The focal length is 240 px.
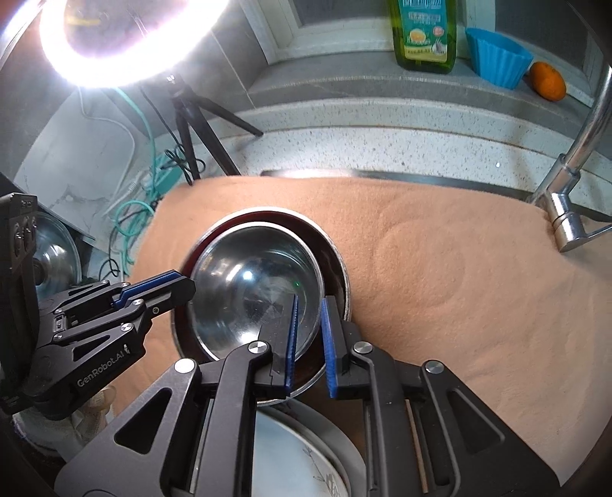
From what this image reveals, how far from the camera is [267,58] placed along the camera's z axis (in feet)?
1.151

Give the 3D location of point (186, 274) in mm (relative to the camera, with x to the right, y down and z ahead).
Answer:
(-99, 26, 173)

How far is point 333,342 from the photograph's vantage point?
0.082 m

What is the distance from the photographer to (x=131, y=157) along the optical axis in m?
0.443

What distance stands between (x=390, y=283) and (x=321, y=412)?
5.15 inches

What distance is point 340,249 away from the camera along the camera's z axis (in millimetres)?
225

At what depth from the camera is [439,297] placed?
179mm

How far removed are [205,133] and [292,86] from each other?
0.152 meters

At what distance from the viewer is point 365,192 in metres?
0.243

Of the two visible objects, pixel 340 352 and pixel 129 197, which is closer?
pixel 340 352

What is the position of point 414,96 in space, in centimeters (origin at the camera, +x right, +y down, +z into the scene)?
(15.2, -20.7, 26.3)

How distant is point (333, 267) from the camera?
148mm

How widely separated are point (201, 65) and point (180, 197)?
0.223m

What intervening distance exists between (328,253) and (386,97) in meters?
0.272

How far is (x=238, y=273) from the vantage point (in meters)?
0.175

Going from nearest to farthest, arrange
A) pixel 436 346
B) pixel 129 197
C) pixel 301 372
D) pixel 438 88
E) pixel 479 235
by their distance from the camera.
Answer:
1. pixel 301 372
2. pixel 436 346
3. pixel 479 235
4. pixel 438 88
5. pixel 129 197

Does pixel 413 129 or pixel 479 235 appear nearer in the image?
pixel 479 235

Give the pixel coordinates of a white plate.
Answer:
(299,459)
